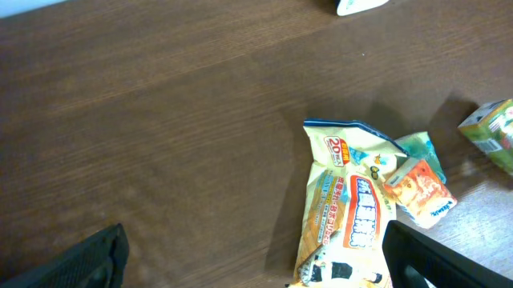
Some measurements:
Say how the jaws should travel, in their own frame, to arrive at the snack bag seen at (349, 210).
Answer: It's 104mm right, 124mm down and 160mm forward.
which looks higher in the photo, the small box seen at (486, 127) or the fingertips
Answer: The small box seen at (486, 127) is higher in the photo.
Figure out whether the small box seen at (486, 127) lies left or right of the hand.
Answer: The answer is right.
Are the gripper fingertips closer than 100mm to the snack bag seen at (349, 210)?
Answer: no
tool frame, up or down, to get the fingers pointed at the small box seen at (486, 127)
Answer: It's down.
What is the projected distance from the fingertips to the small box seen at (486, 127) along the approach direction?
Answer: The small box seen at (486, 127) is 244mm ahead.
